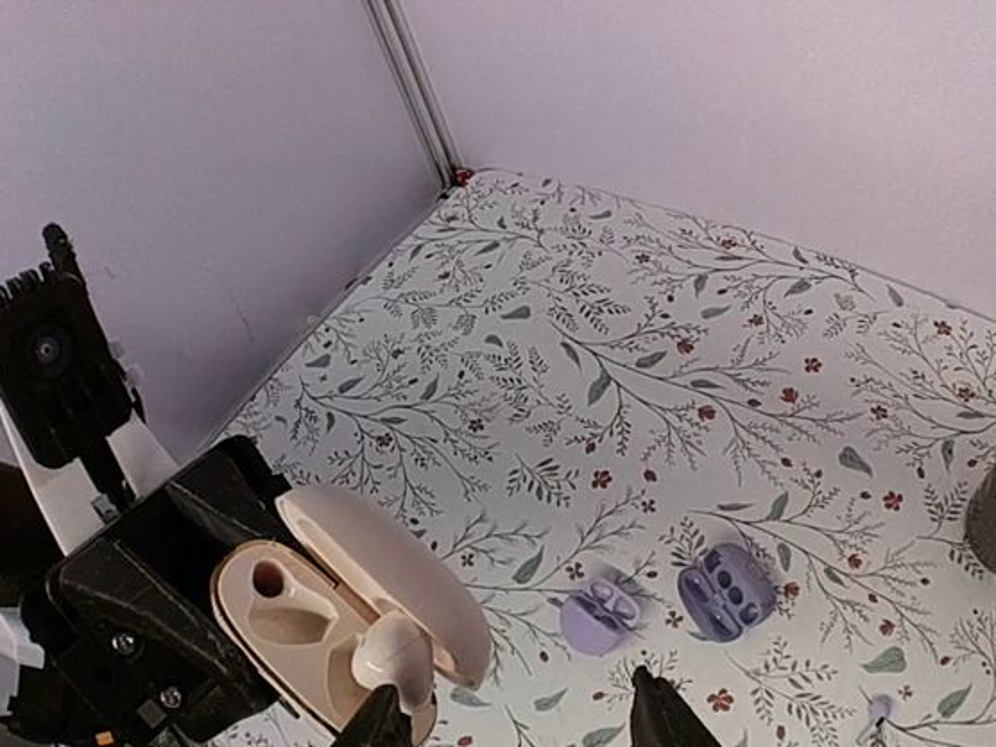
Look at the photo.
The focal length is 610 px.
**Suppose the lid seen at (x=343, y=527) gets nudged to the left in the picture; would it end up more centred?**
No

**Facing the lens head-on, would the lid be off to your left or right?**
Right

